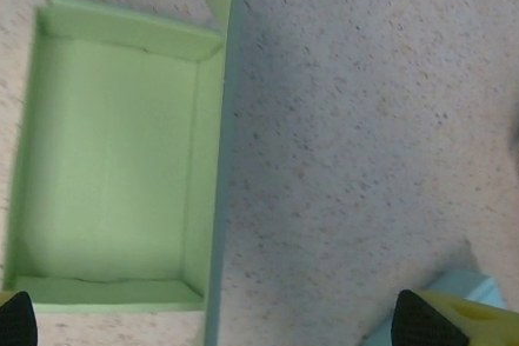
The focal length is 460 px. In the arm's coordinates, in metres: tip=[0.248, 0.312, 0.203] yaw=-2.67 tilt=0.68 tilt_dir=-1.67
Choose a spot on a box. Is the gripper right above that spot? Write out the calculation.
Box: pixel (111, 208)
Where the gripper would land: (84, 233)
Offset right in the picture ≈ 0.016 m
Offset up in the picture ≈ 0.014 m
Picture right, in the arm's axes = (cos(yaw), sin(yaw)) = (cos(-2.67), sin(-2.67)) = (-0.891, -0.454)
Picture up, in the arm's axes = (-sin(yaw), cos(yaw)) = (0.454, -0.891)
Move = offset right * picture right + offset up * picture up = 0.016 * (-0.891, -0.454) + 0.014 * (0.454, -0.891) = (-0.008, -0.020) m
Target = tip + move = (0.248, 0.312) + (-0.008, -0.020) = (0.240, 0.292) m
Length of the move = sqrt((-0.008)^2 + (-0.020)^2) = 0.022 m
Lined up (within 0.02 m)? 0.022 >= 0.02, so no
